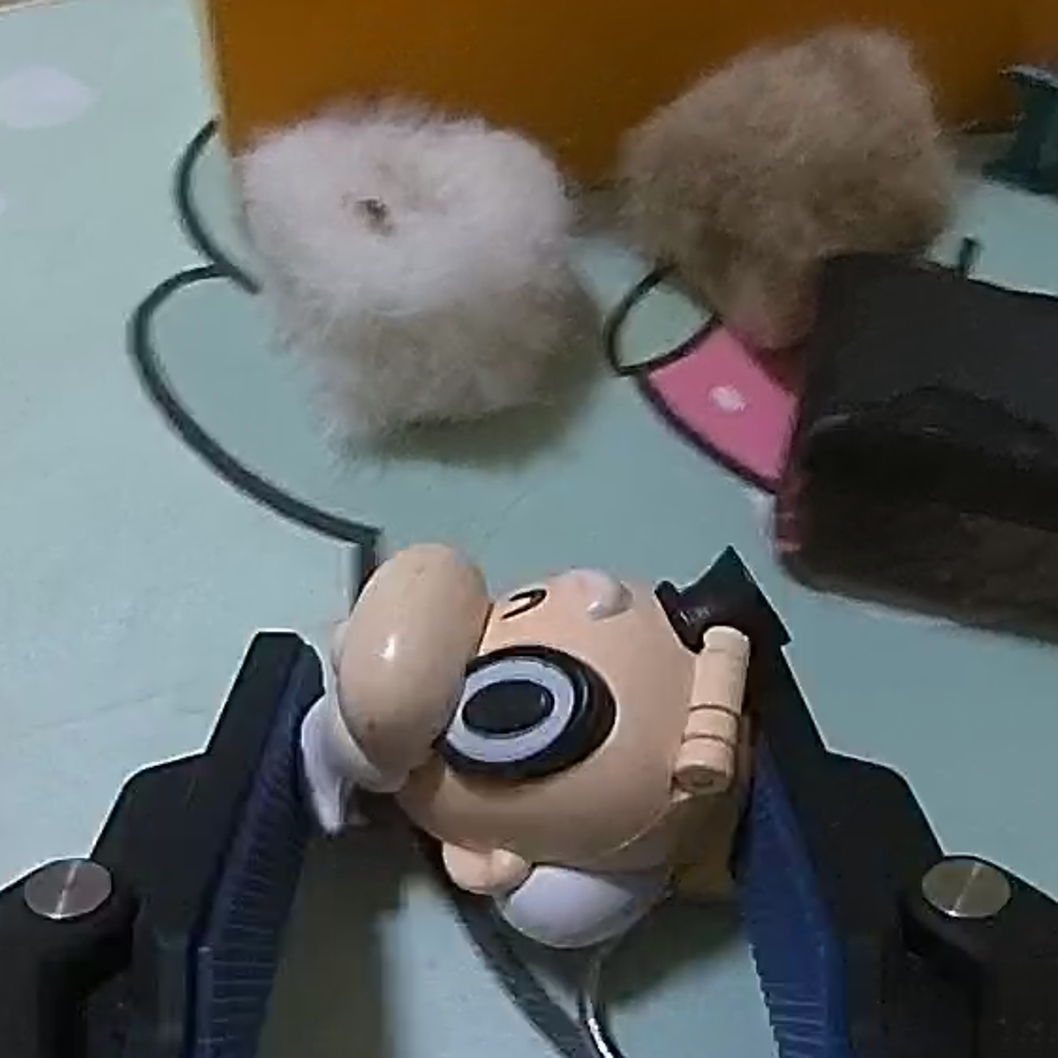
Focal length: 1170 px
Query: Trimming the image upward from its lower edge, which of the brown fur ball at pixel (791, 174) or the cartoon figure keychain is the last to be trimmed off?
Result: the brown fur ball
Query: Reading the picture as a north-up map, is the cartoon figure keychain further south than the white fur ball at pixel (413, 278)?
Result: yes
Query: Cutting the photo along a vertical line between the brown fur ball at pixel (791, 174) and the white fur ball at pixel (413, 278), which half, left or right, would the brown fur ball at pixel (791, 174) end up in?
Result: right
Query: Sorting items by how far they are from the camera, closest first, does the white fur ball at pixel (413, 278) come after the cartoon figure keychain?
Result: yes
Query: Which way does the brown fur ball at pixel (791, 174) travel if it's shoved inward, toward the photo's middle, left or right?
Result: left
